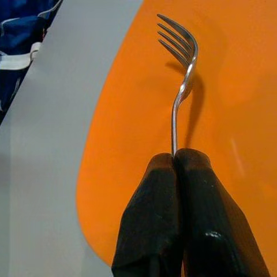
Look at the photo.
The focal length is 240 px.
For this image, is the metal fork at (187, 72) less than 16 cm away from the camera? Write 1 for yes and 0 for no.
1

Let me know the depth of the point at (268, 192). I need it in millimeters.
88 mm

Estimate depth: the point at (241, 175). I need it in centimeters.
10.1 cm

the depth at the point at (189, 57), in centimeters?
12.8 cm

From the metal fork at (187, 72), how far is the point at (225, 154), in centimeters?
4.9 cm

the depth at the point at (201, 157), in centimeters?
8.4 cm

